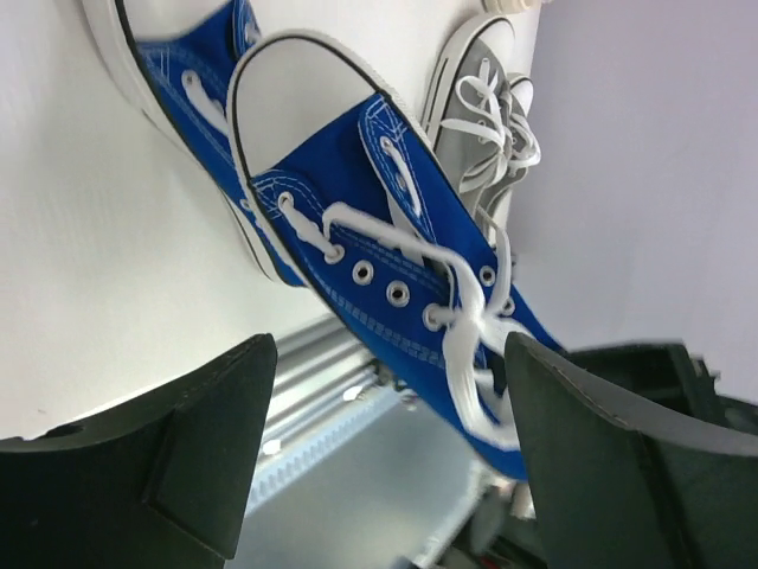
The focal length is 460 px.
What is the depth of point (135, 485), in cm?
7.0
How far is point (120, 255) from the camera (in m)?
0.272
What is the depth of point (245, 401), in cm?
12.0
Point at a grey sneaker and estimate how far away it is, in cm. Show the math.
Position in the image: (486, 147)
Edges: (453, 34), (506, 194)
Size in pixels = √((506 - 453)² + (194 - 34)²) = 169 px
Physical size ≈ 18.2 cm
Depth = focal length · physical size / size in pixels = 460 · 18.2 / 169 = 49.5 cm
